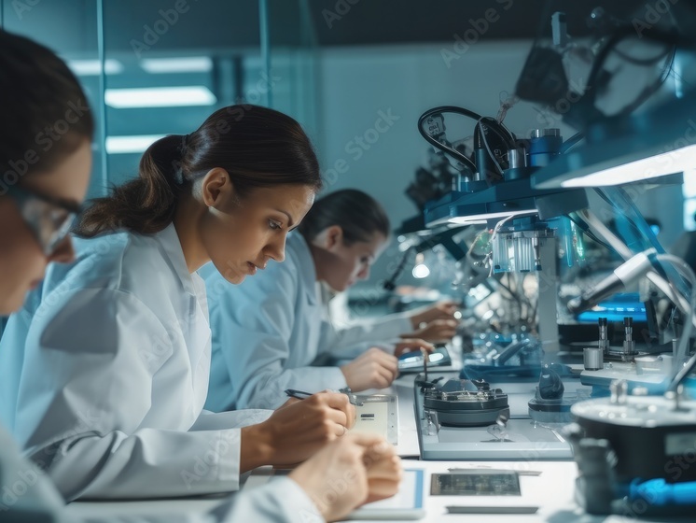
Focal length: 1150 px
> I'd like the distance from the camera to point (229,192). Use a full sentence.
The camera sees point (229,192) at a depth of 170.1cm.
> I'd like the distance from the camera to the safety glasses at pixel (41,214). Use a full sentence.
The camera sees the safety glasses at pixel (41,214) at a depth of 121.5cm.
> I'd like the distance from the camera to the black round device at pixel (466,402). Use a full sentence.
The camera sees the black round device at pixel (466,402) at a depth of 175.9cm.
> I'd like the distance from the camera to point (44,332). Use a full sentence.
The camera sees point (44,332) at a depth of 142.5cm.
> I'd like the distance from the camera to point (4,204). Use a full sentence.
The camera sees point (4,204) at a depth of 118.3cm.
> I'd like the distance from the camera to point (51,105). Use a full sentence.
The camera sees point (51,105) at a depth of 121.0cm.
